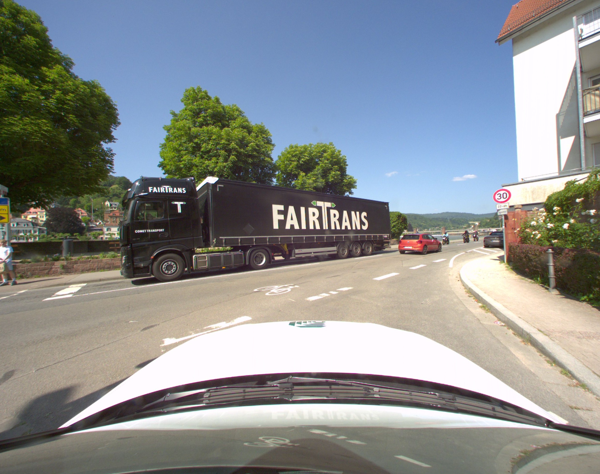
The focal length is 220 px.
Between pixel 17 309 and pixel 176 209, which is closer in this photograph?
pixel 17 309

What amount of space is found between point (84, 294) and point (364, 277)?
852cm

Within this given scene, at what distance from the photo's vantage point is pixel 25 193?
49.6 ft

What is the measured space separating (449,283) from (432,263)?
14.2ft

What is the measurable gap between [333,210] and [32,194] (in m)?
20.3

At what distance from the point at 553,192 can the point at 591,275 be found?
22.8 feet

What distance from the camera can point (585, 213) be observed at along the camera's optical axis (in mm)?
4660

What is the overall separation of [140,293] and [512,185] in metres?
14.4

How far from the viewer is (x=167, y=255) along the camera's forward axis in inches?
325

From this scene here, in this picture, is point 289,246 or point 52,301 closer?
point 52,301

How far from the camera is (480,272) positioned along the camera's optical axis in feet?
24.6

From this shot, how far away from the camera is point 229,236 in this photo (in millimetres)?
9749

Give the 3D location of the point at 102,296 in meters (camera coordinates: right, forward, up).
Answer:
(-5.54, 6.15, -1.65)

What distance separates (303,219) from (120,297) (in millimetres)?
8383

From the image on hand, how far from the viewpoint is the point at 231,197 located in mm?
9798

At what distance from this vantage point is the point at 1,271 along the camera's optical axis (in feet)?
28.2

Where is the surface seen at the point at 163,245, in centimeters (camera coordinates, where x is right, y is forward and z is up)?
(-514, 817, -35)

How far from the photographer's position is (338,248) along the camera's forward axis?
549 inches

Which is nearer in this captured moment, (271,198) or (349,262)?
(271,198)

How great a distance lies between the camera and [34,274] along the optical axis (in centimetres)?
1022

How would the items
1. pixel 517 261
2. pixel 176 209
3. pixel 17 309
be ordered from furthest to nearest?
pixel 176 209 → pixel 517 261 → pixel 17 309

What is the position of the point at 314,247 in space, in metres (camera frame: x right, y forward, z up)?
(0.70, 15.71, -0.85)

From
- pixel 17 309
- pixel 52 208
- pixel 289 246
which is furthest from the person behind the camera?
pixel 52 208
